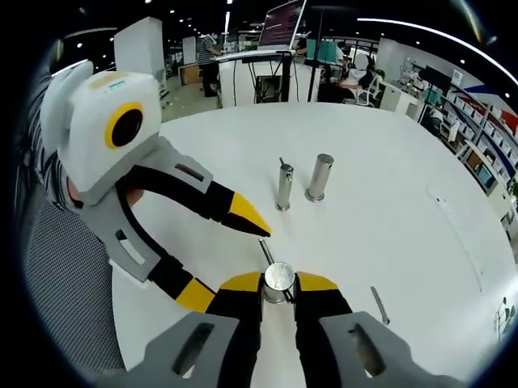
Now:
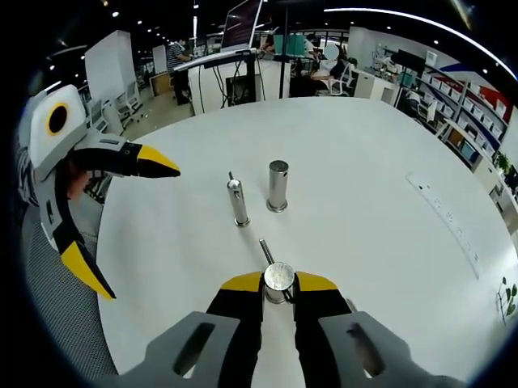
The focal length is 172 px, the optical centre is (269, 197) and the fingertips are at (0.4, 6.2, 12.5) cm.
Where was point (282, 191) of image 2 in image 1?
[322, 182]
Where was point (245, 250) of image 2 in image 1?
[284, 233]
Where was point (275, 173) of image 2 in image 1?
[322, 165]
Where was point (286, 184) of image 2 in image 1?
[327, 177]
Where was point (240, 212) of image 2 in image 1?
[283, 196]
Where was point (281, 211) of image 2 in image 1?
[318, 201]
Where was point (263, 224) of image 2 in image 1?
[300, 212]
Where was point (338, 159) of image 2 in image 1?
[367, 164]
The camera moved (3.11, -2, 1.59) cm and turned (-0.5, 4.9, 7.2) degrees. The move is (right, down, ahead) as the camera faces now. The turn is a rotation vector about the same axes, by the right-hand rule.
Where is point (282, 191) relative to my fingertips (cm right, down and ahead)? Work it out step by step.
Match in image 1: (322, 182)
Lens distortion: too large to triangulate
Depth by eye ≈ 19.1 cm
Right of the camera = (x - centre x) · depth / focal length = (282 - 269) · 19.1 / 172 = 1.4 cm
Down from the camera = (y - centre y) · depth / focal length = (191 - 197) · 19.1 / 172 = -0.7 cm
Offset = (right, down, depth) - fingertips = (1.4, -0.7, 19.1) - (0.4, 6.2, 12.5) = (1.0, -6.9, 6.6) cm
If I closed now, would that point be between the fingertips? no
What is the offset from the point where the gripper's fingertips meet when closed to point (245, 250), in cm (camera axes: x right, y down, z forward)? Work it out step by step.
Match in image 1: (284, 233)
Lens distortion: small
With the camera's turn undone = (284, 233) rotated by (0.5, -4.9, -7.2) degrees = (274, 230)
Disparity in x = 274 - 245 = 29 px
Pixels from centre = 274 - 269 = 5 px
Depth = (focal length · move right - pixels from centre · move ahead) / disparity = (172 · 3.11 - 5 · 1.59) / 29 = (534.92 - 7.95) / 29 = 526.97 / 29 = 18.2 cm
Right of the camera ≈ -2.6 cm
Down from the camera ≈ 5.9 cm
Offset = (right, down, depth) - fingertips = (-2.6, 5.9, 18.2) - (0.4, 6.2, 12.5) = (-3.0, -0.3, 5.7) cm
If I closed now, would that point be between the fingertips? no
